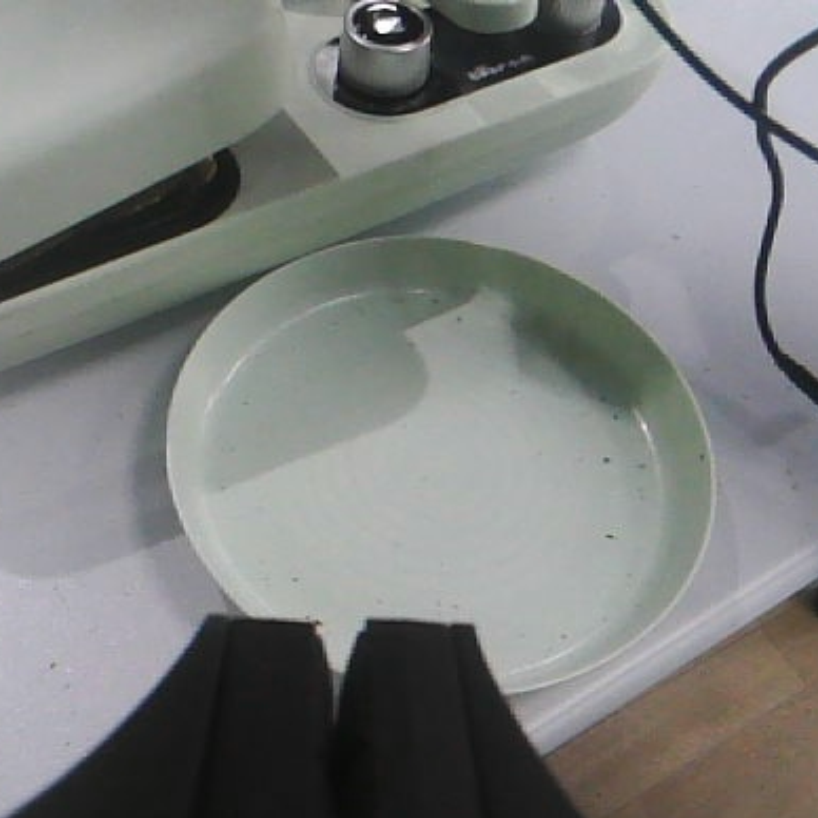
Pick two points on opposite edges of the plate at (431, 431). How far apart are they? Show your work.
Actual span ≈ 18.3 cm
Opposite edges: (170, 426), (711, 494)
Apparent span = √((711 − 170)² + (494 − 426)²) = 545 px
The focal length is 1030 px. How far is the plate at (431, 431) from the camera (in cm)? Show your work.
Depth = focal length × actual span ÷ apparent span = 1030 × 18.3 ÷ 545 = 34.6 cm
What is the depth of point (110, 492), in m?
0.353
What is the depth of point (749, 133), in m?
0.473
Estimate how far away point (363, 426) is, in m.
0.368
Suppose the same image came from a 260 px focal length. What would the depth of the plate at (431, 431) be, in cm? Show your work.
Depth = focal length × actual span ÷ apparent span = 260 × 18.3 ÷ 545 = 8.7 cm
